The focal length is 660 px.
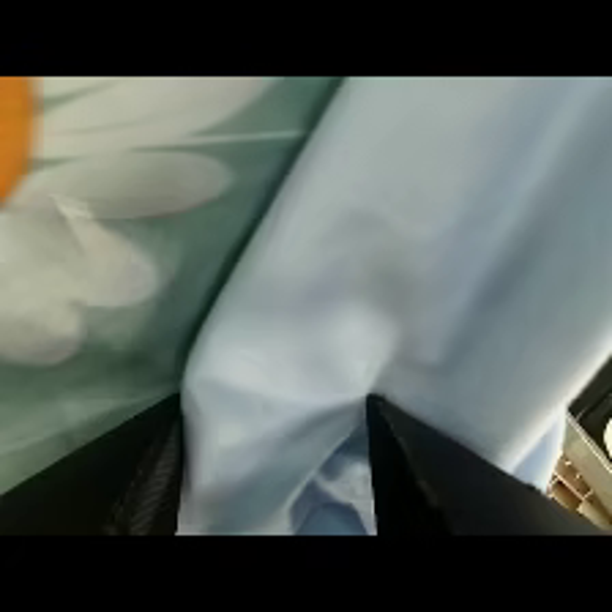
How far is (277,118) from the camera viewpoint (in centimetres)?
13.1

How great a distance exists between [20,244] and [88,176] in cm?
1.7

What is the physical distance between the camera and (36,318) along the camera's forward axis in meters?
0.12

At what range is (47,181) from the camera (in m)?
0.11

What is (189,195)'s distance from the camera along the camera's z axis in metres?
0.13

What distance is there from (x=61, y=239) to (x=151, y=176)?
0.78 inches

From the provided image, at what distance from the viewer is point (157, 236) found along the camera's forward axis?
0.431 feet

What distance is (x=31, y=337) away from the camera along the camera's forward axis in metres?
0.13

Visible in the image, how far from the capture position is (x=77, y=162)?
10.9 cm

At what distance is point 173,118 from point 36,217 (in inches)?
1.14

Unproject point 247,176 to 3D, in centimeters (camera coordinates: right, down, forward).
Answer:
(-0.8, -2.9, 13.6)

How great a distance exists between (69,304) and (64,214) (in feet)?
0.07

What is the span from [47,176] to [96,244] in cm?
1.9

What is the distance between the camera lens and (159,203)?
12.6 centimetres

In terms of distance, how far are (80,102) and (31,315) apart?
43 mm

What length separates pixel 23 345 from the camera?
128mm

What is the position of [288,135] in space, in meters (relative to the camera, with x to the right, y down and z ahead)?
(0.001, -0.038, 0.136)

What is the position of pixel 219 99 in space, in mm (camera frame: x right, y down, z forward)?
(-12, -39, 119)
